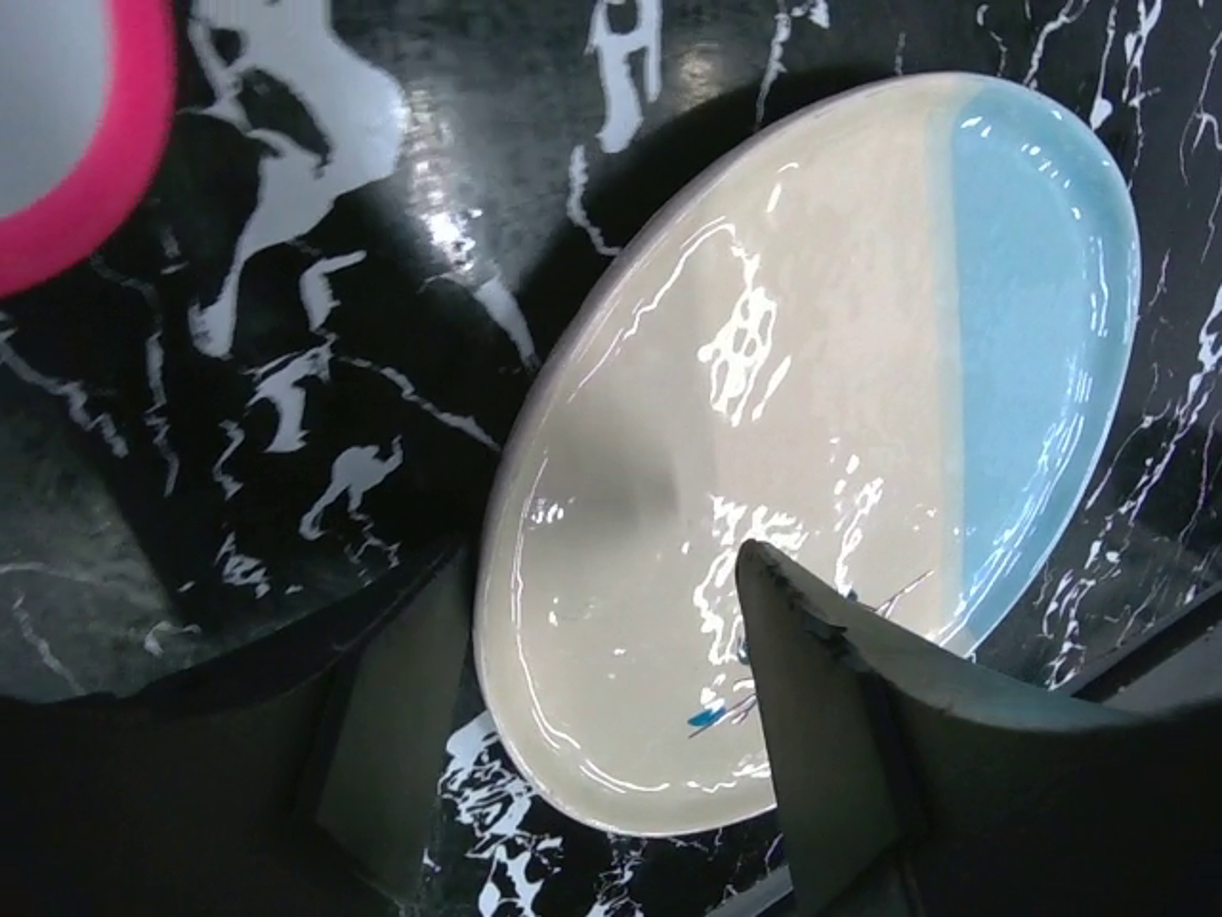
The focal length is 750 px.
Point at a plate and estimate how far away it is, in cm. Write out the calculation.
Pixel: (850, 358)
Edges: (521, 769), (1083, 126)
Apparent span = √((1083 - 521)² + (769 - 126)²) = 854 px
Real span ≈ 19.4 cm
Distance = focal length · real span / apparent span = 750 · 19.4 / 854 = 17.0 cm
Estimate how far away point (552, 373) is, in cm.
13.4
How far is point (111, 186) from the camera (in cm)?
7.2
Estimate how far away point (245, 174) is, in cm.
10.5
